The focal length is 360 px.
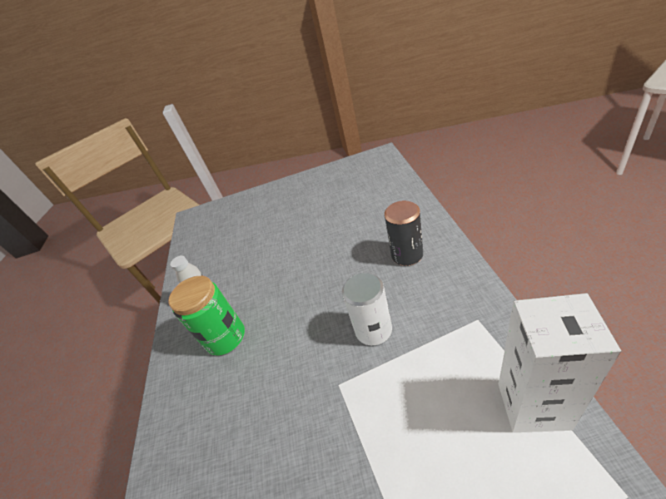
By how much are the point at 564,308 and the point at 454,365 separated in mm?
232

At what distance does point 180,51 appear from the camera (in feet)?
7.666

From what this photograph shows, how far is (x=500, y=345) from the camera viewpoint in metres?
0.576

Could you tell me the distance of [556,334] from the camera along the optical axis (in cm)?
36.0

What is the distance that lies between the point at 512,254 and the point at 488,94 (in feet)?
4.449

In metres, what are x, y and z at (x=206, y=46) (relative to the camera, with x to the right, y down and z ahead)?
(-0.801, -1.293, 2.310)

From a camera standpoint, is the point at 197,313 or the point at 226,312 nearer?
the point at 197,313

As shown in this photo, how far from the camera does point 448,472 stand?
0.471 meters

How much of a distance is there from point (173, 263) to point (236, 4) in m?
2.078

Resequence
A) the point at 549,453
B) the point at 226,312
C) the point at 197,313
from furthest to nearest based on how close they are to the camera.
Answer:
the point at 226,312 → the point at 197,313 → the point at 549,453

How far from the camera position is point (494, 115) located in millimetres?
2581

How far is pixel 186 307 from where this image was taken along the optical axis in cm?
59.1

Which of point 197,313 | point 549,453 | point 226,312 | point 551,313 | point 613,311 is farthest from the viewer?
point 613,311

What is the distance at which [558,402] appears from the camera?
41.6 cm

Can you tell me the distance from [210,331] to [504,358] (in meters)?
0.463

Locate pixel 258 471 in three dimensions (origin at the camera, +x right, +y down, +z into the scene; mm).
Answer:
(-108, 322, 525)

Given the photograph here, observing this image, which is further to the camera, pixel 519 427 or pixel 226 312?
pixel 226 312

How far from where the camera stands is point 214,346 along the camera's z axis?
0.658 metres

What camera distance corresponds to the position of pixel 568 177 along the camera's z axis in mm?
1976

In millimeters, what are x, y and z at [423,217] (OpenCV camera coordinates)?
(206, -73, 830)

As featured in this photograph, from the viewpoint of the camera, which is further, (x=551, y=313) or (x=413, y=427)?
(x=413, y=427)

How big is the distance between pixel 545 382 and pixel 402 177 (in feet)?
2.180

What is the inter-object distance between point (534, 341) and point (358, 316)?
263mm
